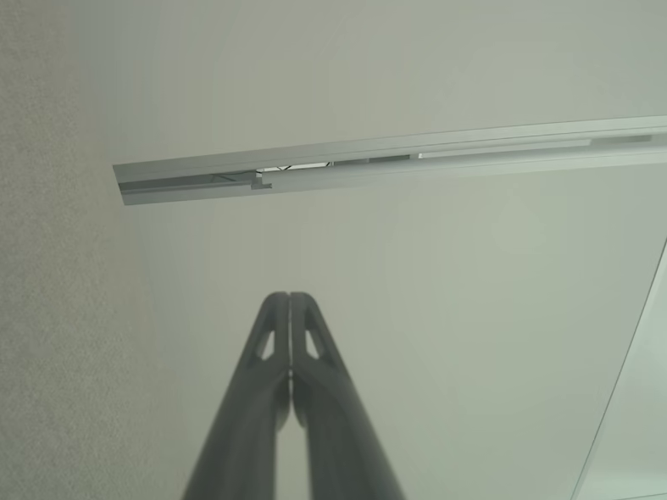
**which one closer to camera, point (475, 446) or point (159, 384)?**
point (159, 384)

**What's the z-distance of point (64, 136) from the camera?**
26.7 cm

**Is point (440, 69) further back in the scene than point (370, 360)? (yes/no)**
no

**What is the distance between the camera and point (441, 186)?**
75.7 cm

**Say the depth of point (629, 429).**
107.5 cm

